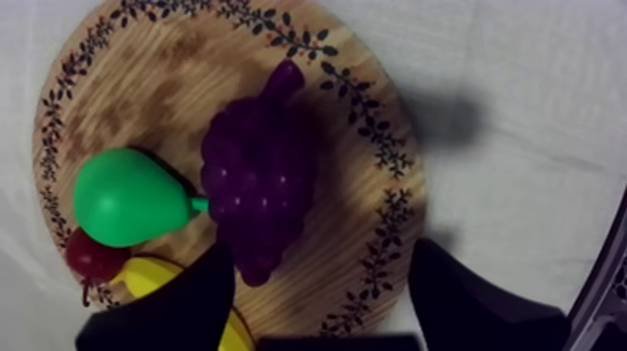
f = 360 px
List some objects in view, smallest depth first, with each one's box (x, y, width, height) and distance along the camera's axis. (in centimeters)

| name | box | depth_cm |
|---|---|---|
| purple toy grapes | [201, 61, 116, 226] | 18.1 |
| green toy pear | [74, 148, 134, 99] | 19.9 |
| round wooden board | [34, 0, 391, 337] | 22.8 |
| red toy cherry | [65, 228, 66, 78] | 23.5 |
| yellow toy banana | [110, 257, 144, 94] | 24.4 |

